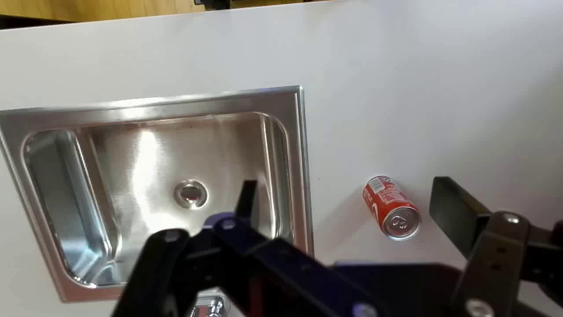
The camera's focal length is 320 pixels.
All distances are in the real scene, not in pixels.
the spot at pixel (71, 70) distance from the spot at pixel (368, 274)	535mm.
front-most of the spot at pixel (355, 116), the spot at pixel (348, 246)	The spot at pixel (355, 116).
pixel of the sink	(296, 175)
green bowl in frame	No.
